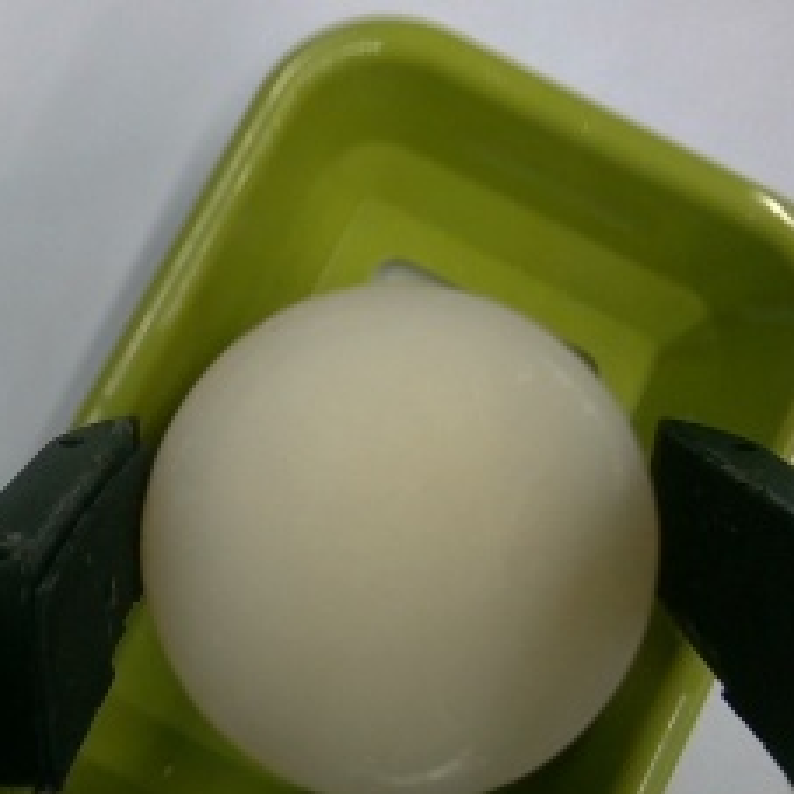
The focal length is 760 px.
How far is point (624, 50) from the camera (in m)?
0.151
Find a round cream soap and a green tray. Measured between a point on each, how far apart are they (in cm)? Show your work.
Round cream soap: at (403, 522), depth: about 7.7 cm
Green tray: at (414, 159), depth: about 13.2 cm
Gap across the image: about 5.6 cm
Depth gap = 13.2 - 7.7 = 5.5 cm
Distance = sqrt(gap across the image^2 + depth gap^2) = sqrt(5.6^2 + 5.5^2) = 7.8 cm
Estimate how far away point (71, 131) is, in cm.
14.6
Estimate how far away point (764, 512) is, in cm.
7.5
